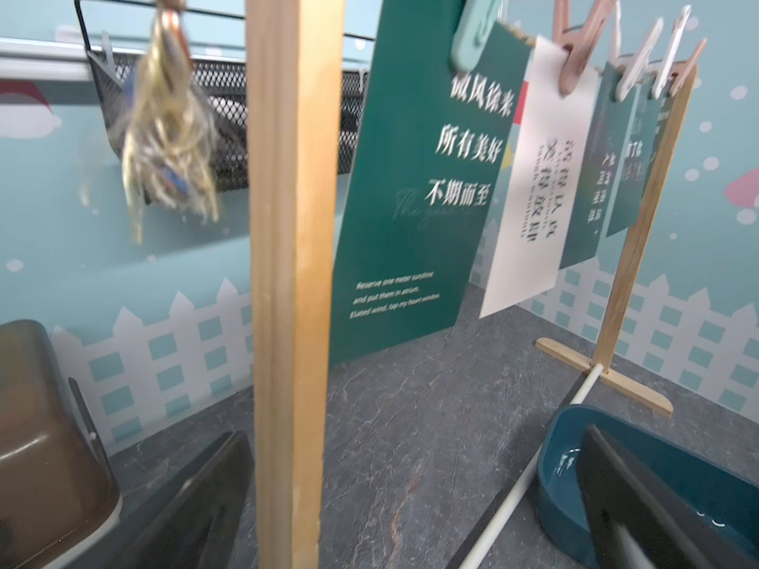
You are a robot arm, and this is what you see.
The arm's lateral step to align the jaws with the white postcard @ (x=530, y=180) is 7.5 centimetres right.
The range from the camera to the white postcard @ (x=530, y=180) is 22.3 centimetres.
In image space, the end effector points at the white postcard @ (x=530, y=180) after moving up.
